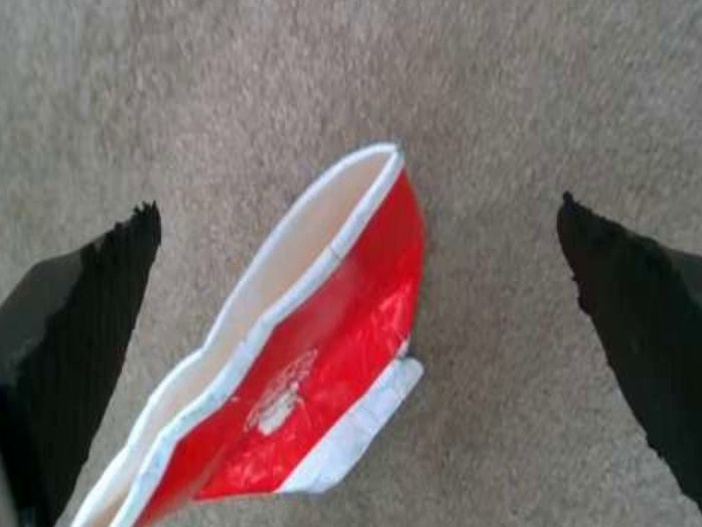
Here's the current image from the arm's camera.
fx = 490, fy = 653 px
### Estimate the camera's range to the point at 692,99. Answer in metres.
0.196 metres

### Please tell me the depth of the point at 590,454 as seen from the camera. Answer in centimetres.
21.4 centimetres

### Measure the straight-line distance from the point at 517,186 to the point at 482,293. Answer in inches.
1.5 inches

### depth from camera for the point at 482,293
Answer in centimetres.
22.3 centimetres

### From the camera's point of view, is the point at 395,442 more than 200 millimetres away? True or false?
true

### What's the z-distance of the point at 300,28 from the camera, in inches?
9.4 inches

